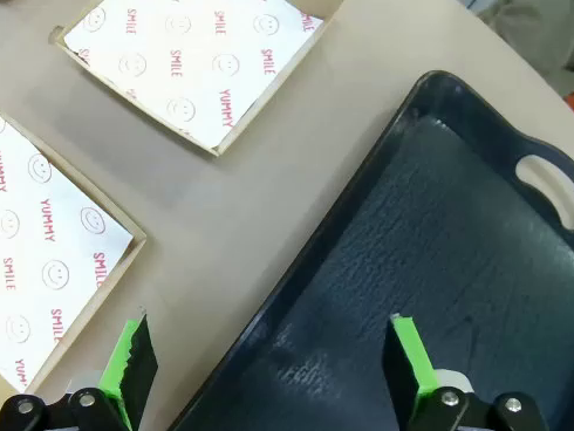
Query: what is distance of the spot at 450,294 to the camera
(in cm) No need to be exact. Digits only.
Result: 27
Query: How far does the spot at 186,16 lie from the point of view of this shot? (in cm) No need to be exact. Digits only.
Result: 27
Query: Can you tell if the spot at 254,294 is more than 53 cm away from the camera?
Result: no
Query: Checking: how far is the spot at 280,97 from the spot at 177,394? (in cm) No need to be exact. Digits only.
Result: 20
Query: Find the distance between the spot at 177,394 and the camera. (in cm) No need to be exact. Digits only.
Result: 23
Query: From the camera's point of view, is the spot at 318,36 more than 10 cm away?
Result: yes
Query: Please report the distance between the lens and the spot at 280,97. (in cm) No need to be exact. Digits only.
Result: 27
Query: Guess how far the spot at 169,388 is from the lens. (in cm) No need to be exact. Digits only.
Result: 23
